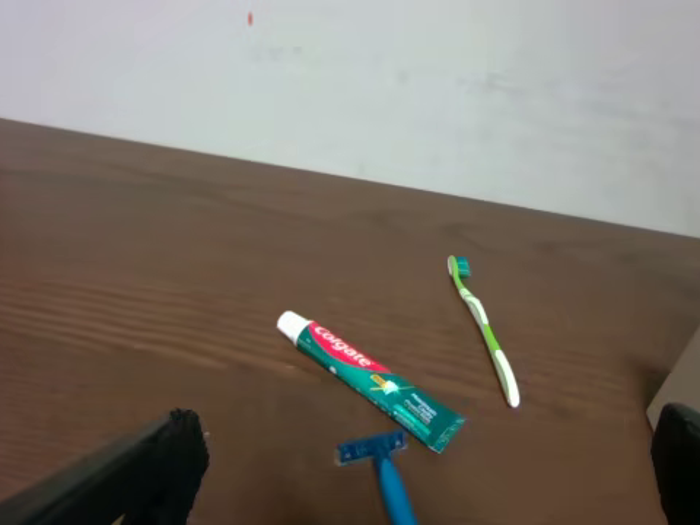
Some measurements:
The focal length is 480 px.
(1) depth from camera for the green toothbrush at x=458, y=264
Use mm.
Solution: Approx. 453 millimeters.
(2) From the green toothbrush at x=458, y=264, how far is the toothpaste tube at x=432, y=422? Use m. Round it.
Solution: Approx. 0.19 meters.
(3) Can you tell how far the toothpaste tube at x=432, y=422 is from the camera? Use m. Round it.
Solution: Approx. 0.29 meters.
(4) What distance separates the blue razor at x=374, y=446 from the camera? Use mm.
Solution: Approx. 281 millimeters.
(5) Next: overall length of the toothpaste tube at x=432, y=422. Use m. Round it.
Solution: Approx. 0.14 meters.
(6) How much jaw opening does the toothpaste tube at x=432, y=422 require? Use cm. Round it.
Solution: Approx. 2 centimeters.
